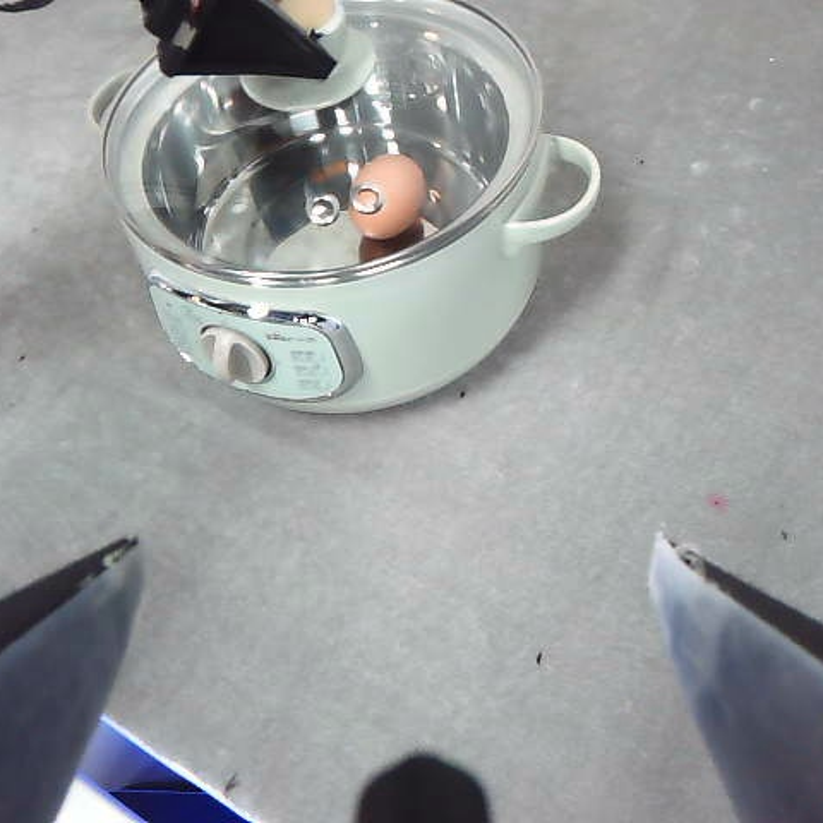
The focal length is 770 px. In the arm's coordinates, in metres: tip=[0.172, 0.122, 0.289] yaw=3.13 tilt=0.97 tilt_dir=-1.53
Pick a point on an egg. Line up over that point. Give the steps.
Egg: at (393, 194)
Where the gripper would land: (449, 799)
Offset right in the image ≈ -0.023 m
Offset up in the image ≈ 0.288 m
Image right, in the arm's axes = (cos(yaw), sin(yaw)) = (cos(3.13), sin(3.13)) = (-1.000, 0.012)
Image up, in the arm's axes = (-sin(yaw), cos(yaw)) = (-0.012, -1.000)
Move = offset right × image right + offset up × image up = -0.023 × (-1.000, 0.012) + 0.288 × (-0.012, -1.000) = (0.020, -0.288) m
Goal = tip + move = (0.172, 0.122) + (0.020, -0.288) = (0.192, -0.166) m
Distance to move = √(0.020² + (-0.288)²) = 0.289 m
Lined up already (within 0.02 m)? 0.289 ≥ 0.02, so no
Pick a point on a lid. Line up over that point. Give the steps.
Lid: at (244, 172)
Where the gripper would land: (449, 799)
Offset right in the image ≈ -0.122 m
Offset up in the image ≈ 0.346 m
Image right, in the arm's axes = (cos(yaw), sin(yaw)) = (cos(3.13), sin(3.13)) = (-1.000, 0.012)
Image up, in the arm's axes = (-sin(yaw), cos(yaw)) = (-0.012, -1.000)
Move = offset right × image right + offset up × image up = -0.122 × (-1.000, 0.012) + 0.346 × (-0.012, -1.000) = (0.118, -0.347) m
Goal = tip + move = (0.172, 0.122) + (0.118, -0.347) = (0.290, -0.225) m
Distance to move = √(0.118² + (-0.347)²) = 0.367 m
Lined up already (within 0.02 m)? 0.367 ≥ 0.02, so no
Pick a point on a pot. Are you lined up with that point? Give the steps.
Pot: at (366, 343)
Where the gripper would land: (449, 799)
Offset right in the image ≈ -0.037 m
Offset up in the image ≈ 0.198 m
Image right, in the arm's axes = (cos(yaw), sin(yaw)) = (cos(3.13), sin(3.13)) = (-1.000, 0.012)
Image up, in the arm's axes = (-sin(yaw), cos(yaw)) = (-0.012, -1.000)
Move = offset right × image right + offset up × image up = -0.037 × (-1.000, 0.012) + 0.198 × (-0.012, -1.000) = (0.035, -0.198) m
Goal = tip + move = (0.172, 0.122) + (0.035, -0.198) = (0.207, -0.076) m
Distance to move = √(0.035² + (-0.198)²) = 0.201 m
Lined up (within 0.02 m)? 0.201 ≥ 0.02, so no
